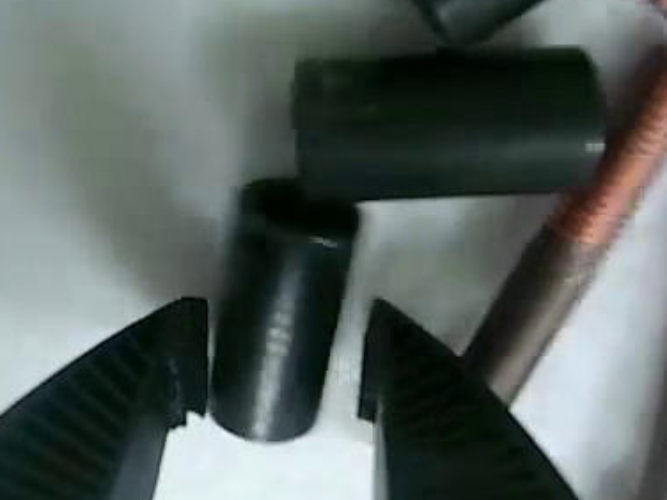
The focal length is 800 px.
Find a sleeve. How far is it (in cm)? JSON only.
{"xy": [282, 295], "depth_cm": 11.6}
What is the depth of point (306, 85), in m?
0.102
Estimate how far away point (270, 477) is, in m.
0.147
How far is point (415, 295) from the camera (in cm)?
12.8
